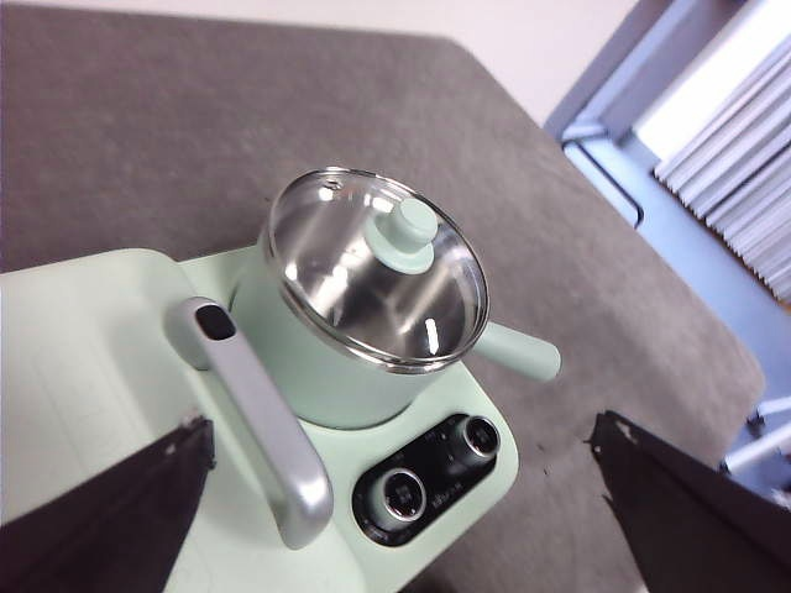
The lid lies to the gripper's left.
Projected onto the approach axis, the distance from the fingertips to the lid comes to twenty-one centimetres.
